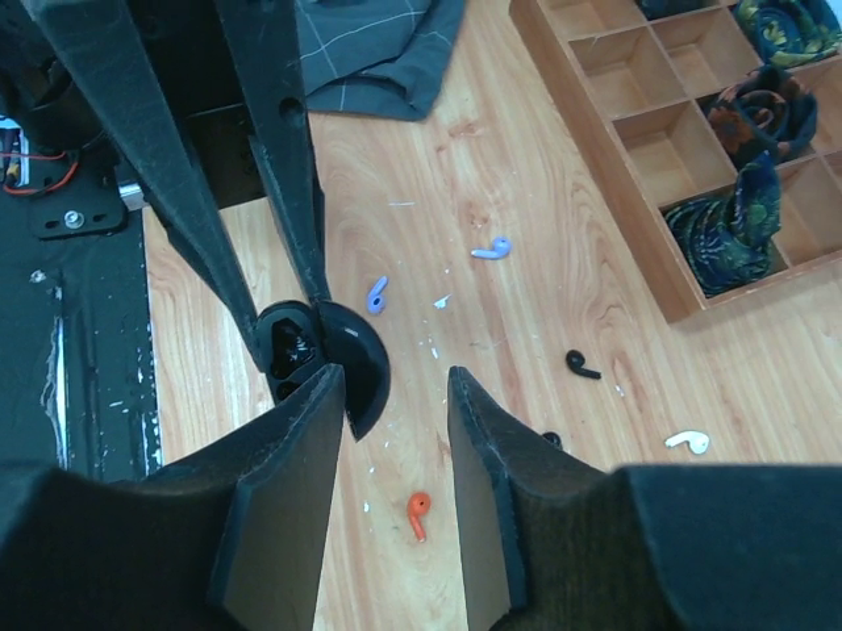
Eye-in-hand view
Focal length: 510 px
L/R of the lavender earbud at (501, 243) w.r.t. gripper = right
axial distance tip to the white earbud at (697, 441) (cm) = 10
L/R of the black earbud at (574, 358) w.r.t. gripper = right
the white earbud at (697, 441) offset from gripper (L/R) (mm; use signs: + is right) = +227
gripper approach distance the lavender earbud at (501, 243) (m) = 0.24
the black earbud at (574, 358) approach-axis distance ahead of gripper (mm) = 155
